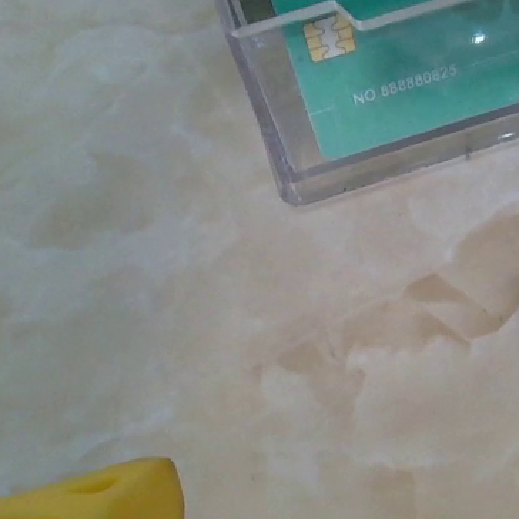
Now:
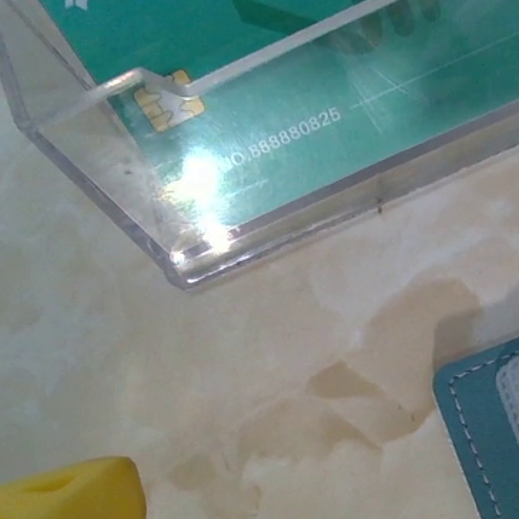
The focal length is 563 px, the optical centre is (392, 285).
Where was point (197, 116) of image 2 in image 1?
[347, 53]
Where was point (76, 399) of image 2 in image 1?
[188, 293]
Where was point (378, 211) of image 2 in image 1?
[466, 158]
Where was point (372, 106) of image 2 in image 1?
[482, 68]
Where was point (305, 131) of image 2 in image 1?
[427, 80]
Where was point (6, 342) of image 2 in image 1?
[117, 242]
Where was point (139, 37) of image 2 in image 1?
out of view
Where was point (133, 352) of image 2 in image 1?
[244, 256]
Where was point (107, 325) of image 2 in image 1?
[219, 232]
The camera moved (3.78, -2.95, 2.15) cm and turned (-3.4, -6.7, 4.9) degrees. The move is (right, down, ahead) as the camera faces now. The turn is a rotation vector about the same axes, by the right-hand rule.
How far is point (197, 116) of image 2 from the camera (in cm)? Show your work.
Same point in image 1: (347, 53)
Lens distortion: small
With the camera's turn undone = (347, 53) rotated by (3.4, 6.7, -4.9) degrees = (391, 16)
Parallax in x = 391 − 197 = 194 px
Pixels from centre = 391 − 392 = -1 px
Depth = (focal length × move right − pixels from centre × move ahead) / parallax = (563 × 3.78 − (-1) × 2.15) / 194 = (2128.14 − (-2.15)) / 194 = 2130.29 / 194 = 11.0 cm
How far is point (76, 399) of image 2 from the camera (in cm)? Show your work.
Same point in image 1: (188, 293)
Lens distortion: small
With the camera's turn undone = (188, 293) rotated by (3.4, 6.7, -4.9) degrees = (260, 274)
Parallax in x = 260 − 76 = 184 px
Pixels from centre = 260 − 392 = -132 px
Depth = (focal length × move right − pixels from centre × move ahead) / parallax = (563 × 3.78 − (-132) × 2.15) / 184 = (2128.14 − (-283.8)) / 184 = 2411.94 / 184 = 13.1 cm
